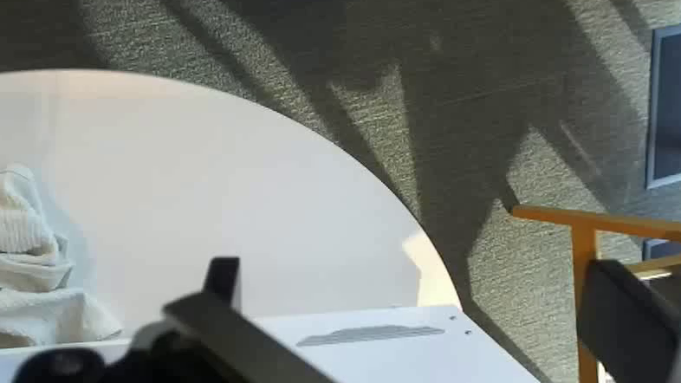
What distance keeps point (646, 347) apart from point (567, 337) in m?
1.899

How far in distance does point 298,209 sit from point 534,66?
1.091 meters

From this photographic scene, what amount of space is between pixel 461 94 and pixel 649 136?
0.595m

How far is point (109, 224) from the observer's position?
2.100 ft

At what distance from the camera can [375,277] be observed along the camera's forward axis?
76.9 cm

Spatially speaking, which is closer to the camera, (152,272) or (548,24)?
(152,272)

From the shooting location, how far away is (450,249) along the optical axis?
1680 mm

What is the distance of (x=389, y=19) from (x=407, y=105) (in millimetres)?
205

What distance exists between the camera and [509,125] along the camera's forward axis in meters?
1.637

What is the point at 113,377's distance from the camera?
0.102 m

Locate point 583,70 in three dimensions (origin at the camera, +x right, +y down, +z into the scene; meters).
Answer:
(0.611, -0.306, 1.660)

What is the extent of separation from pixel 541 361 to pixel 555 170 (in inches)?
22.70

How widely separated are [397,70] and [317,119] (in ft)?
0.719

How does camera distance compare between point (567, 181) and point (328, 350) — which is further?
point (567, 181)

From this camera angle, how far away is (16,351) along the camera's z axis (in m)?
0.578

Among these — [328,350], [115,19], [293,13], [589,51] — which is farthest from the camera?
[589,51]

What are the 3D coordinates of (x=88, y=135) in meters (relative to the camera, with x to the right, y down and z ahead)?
(-0.248, -0.055, 0.609)

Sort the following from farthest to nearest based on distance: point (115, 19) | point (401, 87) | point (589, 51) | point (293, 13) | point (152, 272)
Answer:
point (589, 51) → point (401, 87) → point (293, 13) → point (115, 19) → point (152, 272)

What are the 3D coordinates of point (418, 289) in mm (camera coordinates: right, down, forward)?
(96, 122, 794)

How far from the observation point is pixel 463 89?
1.564 metres

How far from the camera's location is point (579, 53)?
1640 mm

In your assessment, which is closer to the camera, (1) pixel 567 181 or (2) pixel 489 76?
(2) pixel 489 76

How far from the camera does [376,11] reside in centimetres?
143.3
